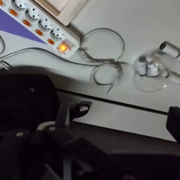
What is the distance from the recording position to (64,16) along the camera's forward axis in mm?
516

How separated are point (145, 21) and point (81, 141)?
52.1cm

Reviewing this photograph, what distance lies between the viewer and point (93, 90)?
0.720m

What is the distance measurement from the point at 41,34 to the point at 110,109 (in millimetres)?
420

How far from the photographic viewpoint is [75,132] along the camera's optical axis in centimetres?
82.6

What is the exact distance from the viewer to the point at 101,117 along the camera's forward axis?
0.825 meters

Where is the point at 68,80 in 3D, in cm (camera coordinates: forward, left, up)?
(69.2, 8.2, 3.7)

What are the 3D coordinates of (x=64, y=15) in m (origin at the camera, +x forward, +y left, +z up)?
(0.514, 0.072, 0.210)

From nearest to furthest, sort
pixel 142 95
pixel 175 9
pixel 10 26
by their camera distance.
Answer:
pixel 175 9 < pixel 10 26 < pixel 142 95

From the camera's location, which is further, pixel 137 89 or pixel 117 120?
pixel 117 120

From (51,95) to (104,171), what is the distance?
1.935ft

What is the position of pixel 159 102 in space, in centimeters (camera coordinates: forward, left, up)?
(74.5, -27.7, -5.1)

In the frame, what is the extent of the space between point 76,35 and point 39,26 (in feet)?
0.360

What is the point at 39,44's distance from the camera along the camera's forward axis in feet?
1.974

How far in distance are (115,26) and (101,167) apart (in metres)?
0.526

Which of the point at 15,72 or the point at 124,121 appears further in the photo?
the point at 124,121

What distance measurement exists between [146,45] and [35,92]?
0.384 meters

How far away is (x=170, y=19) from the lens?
1.738 feet

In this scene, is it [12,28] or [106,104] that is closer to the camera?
[12,28]

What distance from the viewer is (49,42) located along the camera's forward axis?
552 millimetres

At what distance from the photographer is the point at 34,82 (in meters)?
0.613

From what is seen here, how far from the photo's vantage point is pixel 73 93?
0.740 metres

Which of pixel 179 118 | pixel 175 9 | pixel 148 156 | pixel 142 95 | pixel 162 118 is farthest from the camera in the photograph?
pixel 162 118
